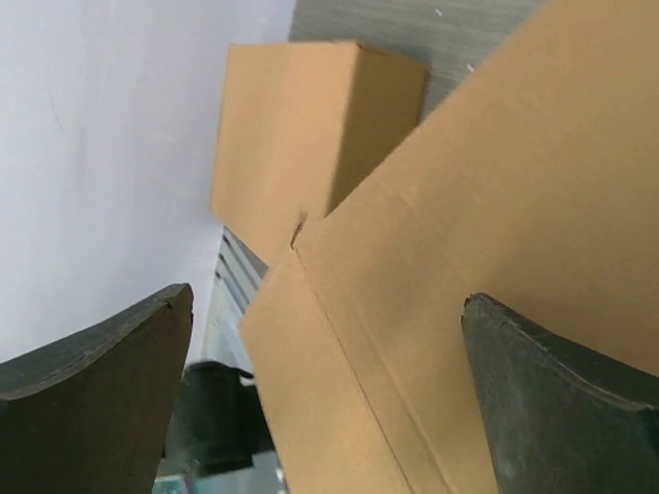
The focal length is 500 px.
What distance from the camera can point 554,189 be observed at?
0.151m

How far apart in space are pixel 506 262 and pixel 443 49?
231mm

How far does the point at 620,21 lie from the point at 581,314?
9.3 cm

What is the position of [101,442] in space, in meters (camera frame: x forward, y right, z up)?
(0.094, -0.043, -0.037)

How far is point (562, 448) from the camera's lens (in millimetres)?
86

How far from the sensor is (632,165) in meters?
0.137

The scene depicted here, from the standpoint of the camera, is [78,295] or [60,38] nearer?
[60,38]

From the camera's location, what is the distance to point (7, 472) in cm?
6.7

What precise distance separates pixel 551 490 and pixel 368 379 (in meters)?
0.091

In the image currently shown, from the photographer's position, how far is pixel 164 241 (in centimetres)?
67.1

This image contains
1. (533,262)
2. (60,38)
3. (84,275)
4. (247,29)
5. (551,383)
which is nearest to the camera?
(551,383)

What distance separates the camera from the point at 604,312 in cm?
13.2

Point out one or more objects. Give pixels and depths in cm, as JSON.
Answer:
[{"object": "cardboard", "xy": [539, 253], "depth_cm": 14.8}]

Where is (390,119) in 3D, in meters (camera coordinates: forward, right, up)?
(0.343, 0.042, 0.088)

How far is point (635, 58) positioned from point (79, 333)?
6.54 inches

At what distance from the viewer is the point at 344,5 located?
44.9 cm

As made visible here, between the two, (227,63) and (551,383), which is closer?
(551,383)

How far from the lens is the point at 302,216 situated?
1.242 feet
